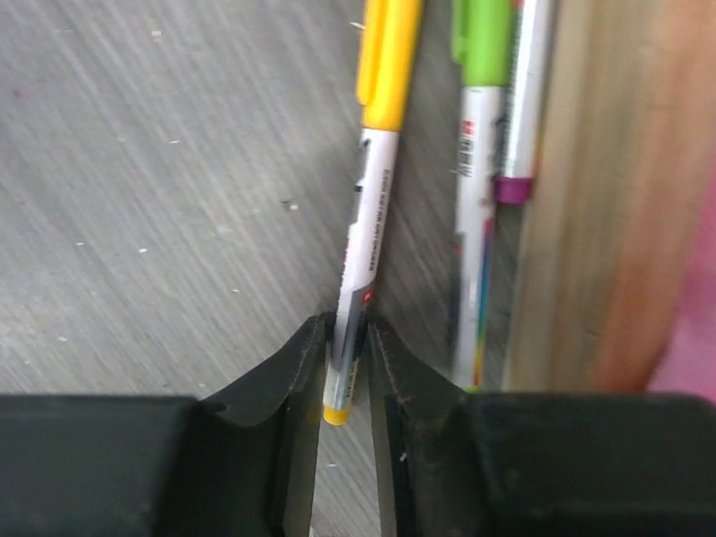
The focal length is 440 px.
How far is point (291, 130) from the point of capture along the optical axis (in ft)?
0.425

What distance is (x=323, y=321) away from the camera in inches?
5.50

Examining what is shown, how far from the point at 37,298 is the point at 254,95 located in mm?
105

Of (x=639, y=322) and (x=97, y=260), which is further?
(x=97, y=260)

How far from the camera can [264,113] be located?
0.420ft

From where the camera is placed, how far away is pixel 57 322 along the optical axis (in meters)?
0.155

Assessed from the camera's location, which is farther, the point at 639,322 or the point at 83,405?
the point at 639,322

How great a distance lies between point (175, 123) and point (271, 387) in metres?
0.089

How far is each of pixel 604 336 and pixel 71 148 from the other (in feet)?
0.509

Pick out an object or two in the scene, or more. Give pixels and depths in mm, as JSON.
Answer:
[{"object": "green-capped pen", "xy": [478, 168], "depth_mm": 121}, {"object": "yellow-capped pen", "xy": [365, 213], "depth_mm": 128}, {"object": "purple-tipped pen", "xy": [523, 100], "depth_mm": 115}]

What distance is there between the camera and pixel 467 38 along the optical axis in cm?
11.3

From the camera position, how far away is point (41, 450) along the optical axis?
0.032 m

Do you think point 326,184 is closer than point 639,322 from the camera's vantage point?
No

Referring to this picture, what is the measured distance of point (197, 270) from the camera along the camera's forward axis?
146 millimetres

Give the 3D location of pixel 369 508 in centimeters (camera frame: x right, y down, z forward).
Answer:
(0.7, 9.6, 17.9)

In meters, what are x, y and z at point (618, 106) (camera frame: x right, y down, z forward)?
(0.051, -0.032, 0.083)

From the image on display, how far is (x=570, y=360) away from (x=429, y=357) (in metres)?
0.057

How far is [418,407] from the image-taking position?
7.2cm
